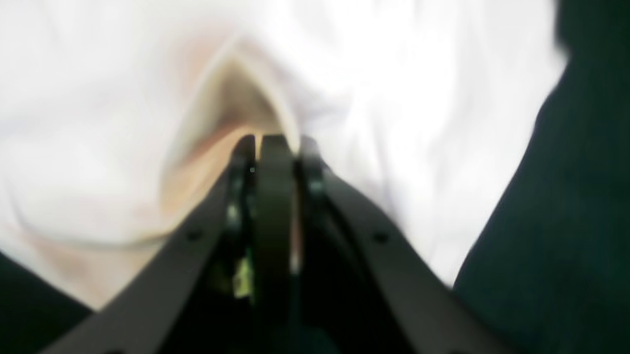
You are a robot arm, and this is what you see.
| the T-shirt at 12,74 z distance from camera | 0.189m. |
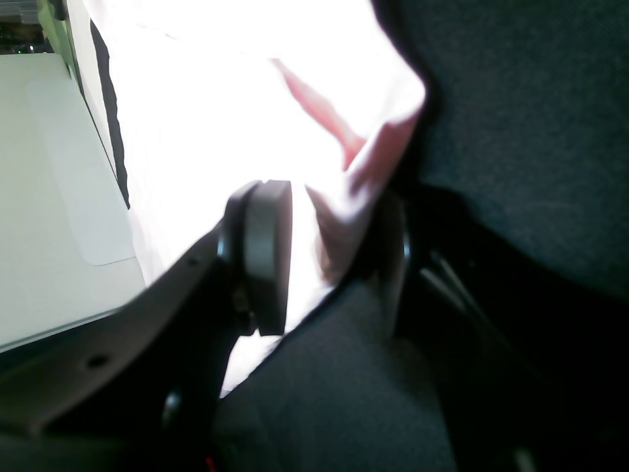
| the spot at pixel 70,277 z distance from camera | 0.706m. |
